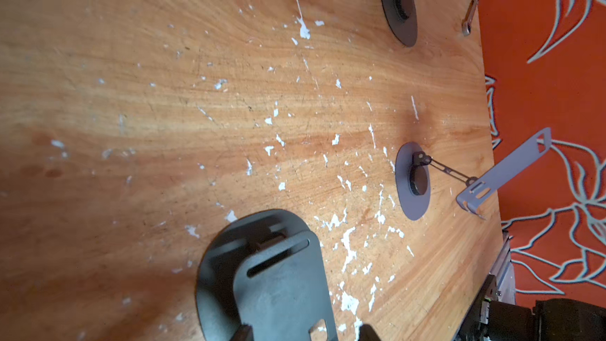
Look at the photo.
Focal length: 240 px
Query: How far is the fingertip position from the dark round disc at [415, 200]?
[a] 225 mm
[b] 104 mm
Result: [a] 225 mm
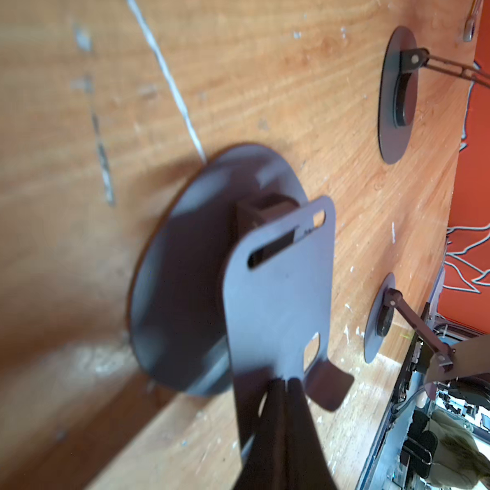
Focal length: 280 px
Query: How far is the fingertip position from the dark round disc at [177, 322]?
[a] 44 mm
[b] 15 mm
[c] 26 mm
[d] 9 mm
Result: [a] 44 mm
